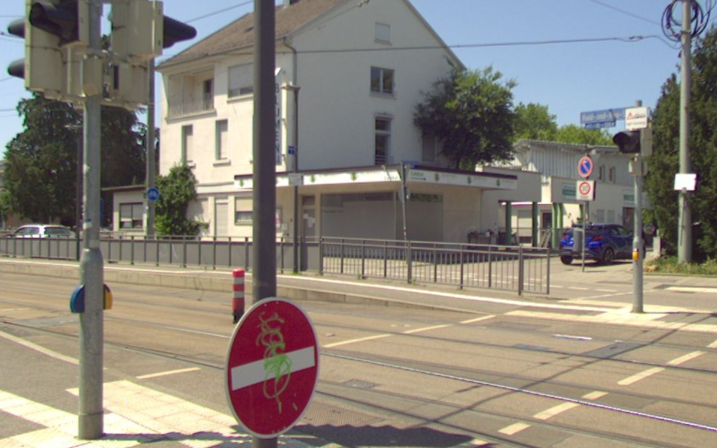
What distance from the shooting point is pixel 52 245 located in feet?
90.9

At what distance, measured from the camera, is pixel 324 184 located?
30.7m

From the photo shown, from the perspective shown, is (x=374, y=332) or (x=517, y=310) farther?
(x=517, y=310)

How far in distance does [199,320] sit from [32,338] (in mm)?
2591

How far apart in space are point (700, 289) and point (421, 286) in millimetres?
7125

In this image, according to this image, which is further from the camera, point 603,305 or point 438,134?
point 438,134

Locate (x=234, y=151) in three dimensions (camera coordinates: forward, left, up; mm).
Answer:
(38028, 6292, 3601)

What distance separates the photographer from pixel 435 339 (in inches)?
394

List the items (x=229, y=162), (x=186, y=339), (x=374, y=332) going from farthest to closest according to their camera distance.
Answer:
1. (x=229, y=162)
2. (x=374, y=332)
3. (x=186, y=339)

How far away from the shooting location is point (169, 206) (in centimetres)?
4102

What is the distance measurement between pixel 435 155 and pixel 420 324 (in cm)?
2964

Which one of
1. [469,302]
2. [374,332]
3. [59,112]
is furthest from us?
[59,112]

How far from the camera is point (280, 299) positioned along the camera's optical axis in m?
15.5

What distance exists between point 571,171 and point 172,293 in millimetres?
37467

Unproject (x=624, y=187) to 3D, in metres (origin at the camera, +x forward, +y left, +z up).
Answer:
(53.18, -18.99, 2.51)

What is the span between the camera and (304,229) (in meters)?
35.0

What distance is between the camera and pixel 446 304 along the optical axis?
13628 mm

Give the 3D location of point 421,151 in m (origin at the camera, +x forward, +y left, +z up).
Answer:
(40.15, -3.41, 3.78)

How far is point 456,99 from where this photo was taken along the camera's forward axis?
38131 millimetres

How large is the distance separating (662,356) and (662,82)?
16.8m

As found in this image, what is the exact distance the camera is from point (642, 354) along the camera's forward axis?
8.71 meters

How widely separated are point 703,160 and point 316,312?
14.0 m
